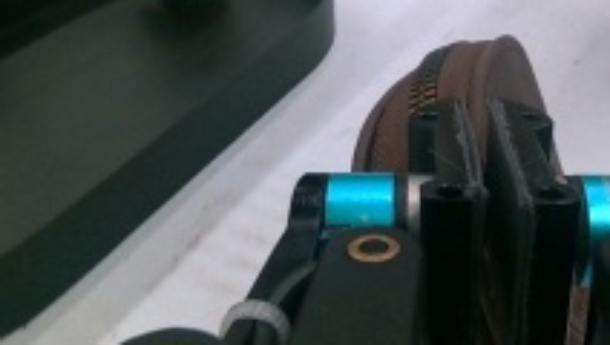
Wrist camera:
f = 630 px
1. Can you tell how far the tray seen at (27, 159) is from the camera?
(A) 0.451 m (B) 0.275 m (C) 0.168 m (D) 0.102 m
(B) 0.275 m
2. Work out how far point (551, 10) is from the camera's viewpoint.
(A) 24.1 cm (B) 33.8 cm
(B) 33.8 cm
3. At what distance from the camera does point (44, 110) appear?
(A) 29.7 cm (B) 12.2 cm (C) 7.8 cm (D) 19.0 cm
(A) 29.7 cm
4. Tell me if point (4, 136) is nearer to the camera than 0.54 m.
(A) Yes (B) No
(A) Yes
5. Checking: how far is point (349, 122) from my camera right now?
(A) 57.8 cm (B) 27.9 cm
(B) 27.9 cm
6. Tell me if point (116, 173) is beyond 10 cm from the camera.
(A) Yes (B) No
(A) Yes
